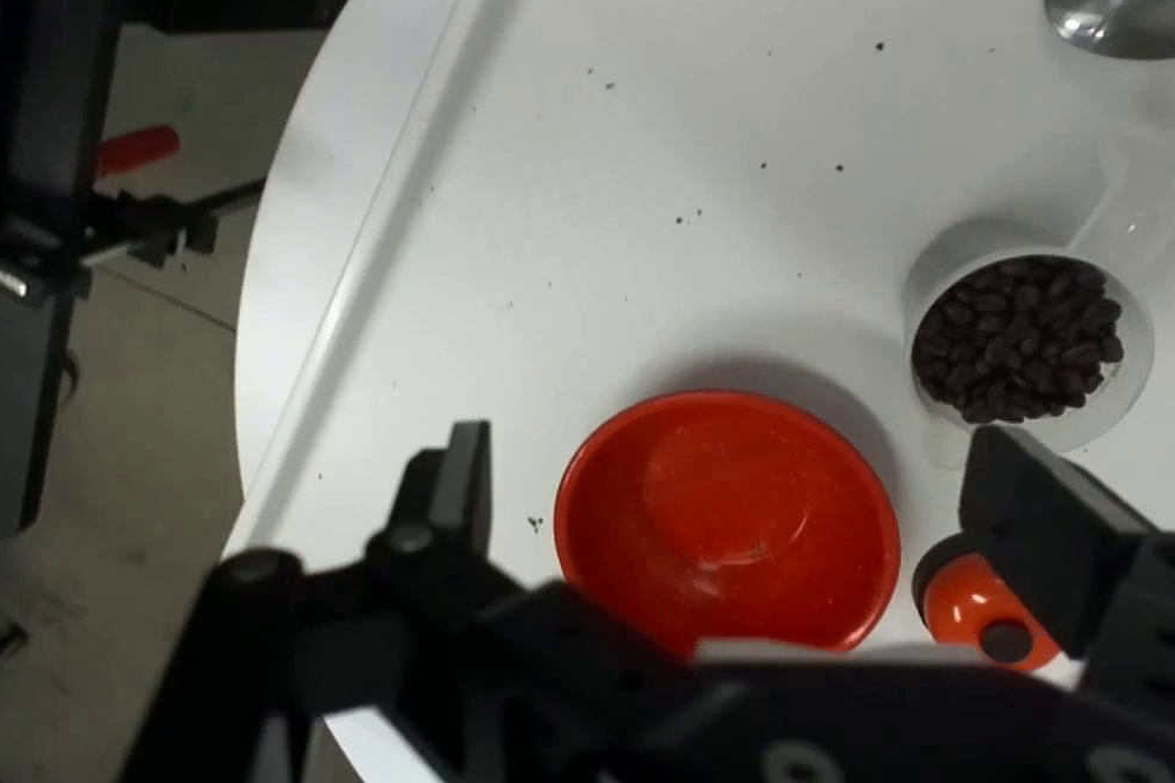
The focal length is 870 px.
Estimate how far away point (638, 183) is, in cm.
42.4
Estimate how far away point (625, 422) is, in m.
0.405
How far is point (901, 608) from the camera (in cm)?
47.9
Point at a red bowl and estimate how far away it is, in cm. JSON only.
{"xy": [725, 504], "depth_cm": 47.1}
